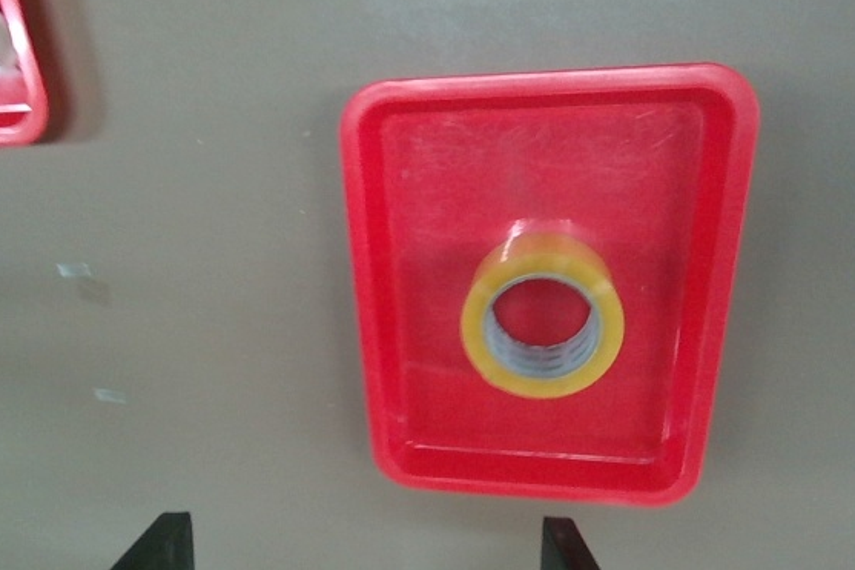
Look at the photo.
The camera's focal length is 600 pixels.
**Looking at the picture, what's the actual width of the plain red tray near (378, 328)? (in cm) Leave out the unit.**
26.5

